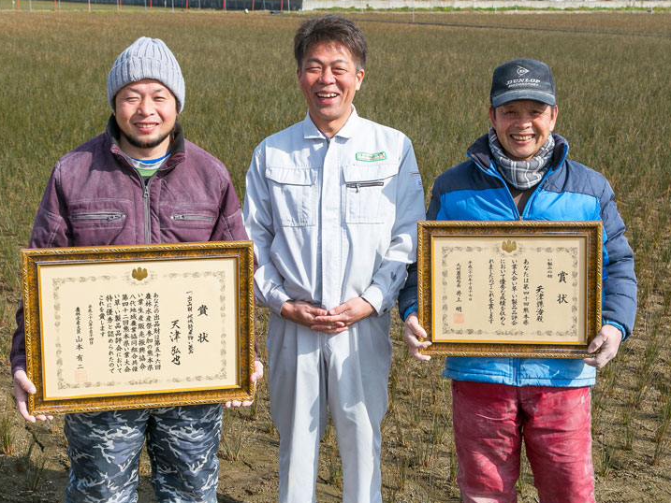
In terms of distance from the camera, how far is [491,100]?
96.2 inches

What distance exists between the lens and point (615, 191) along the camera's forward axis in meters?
7.39

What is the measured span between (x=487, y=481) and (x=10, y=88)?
12.1 m

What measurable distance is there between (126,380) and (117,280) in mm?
293

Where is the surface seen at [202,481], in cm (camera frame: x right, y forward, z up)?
(-41, 239, -71)

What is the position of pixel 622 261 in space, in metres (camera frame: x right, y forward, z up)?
(0.89, 2.43, -0.03)

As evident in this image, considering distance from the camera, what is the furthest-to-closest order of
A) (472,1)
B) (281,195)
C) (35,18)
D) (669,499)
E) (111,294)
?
1. (472,1)
2. (35,18)
3. (669,499)
4. (281,195)
5. (111,294)

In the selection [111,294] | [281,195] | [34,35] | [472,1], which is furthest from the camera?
[472,1]

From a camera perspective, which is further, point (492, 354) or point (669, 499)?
point (669, 499)

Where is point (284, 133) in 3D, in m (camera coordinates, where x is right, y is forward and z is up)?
(-0.18, 2.74, 0.42)

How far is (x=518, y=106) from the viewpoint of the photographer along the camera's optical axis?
2.34 m

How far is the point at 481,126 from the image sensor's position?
10.3m

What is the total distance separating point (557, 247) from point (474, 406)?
0.56 m

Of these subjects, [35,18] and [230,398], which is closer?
[230,398]

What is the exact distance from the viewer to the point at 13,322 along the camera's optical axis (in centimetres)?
494

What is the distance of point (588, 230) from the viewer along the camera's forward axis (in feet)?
7.61

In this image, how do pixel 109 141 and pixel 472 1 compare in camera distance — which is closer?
pixel 109 141

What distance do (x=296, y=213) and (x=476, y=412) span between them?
879mm

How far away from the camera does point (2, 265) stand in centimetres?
578

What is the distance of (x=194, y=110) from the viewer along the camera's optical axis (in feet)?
36.4

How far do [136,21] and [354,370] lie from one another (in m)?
34.9

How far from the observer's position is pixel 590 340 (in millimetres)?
2366

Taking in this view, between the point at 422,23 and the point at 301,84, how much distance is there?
36417 mm
